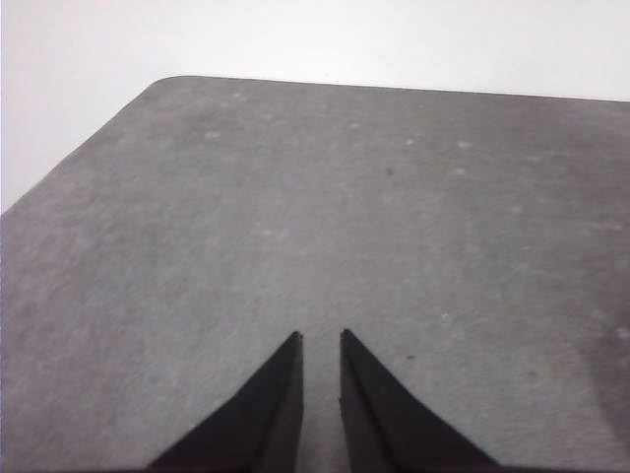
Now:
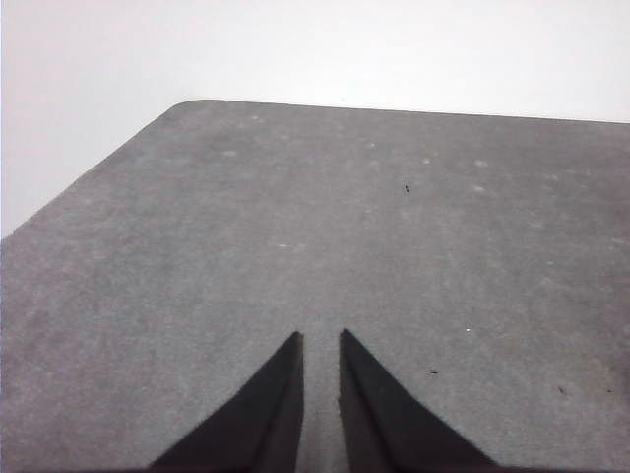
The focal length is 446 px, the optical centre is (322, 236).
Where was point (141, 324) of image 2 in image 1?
[128, 314]
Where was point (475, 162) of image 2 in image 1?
[457, 143]
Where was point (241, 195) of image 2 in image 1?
[225, 179]
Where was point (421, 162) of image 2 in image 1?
[404, 143]
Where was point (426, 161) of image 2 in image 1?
[409, 142]
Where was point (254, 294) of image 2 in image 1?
[239, 282]
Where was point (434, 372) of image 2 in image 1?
[412, 358]
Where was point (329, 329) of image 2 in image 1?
[313, 317]
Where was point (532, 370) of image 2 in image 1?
[504, 353]
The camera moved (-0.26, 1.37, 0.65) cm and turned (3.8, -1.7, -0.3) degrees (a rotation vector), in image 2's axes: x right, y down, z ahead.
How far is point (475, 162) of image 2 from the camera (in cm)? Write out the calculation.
Match in image 1: (457, 143)
Lens distortion: small
Without the rotation = (457, 143) rotated by (-3.8, 1.7, 0.3) degrees = (470, 174)
Shift in y = 174 - 162 = 12 px
Pixels from centre = 174 - 236 = -62 px
Depth = (focal length * move down - pixels from centre * move ahead) / shift = (446 * 1.37 - (-62) * 0.65) / 12 = (611.02 - (-40.3)) / 12 = 651.32 / 12 = 54.3 cm
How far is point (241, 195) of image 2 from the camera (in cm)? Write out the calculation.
Match in image 1: (225, 179)
Lens distortion: small
Without the rotation = (225, 179) rotated by (-3.8, 1.7, 0.3) degrees = (240, 209)
Shift in y = 209 - 195 = 14 px
Pixels from centre = 209 - 236 = -27 px
Depth = (focal length * move down - pixels from centre * move ahead) / shift = (446 * 1.37 - (-27) * 0.65) / 14 = (611.02 - (-17.55)) / 14 = 628.57 / 14 = 44.9 cm
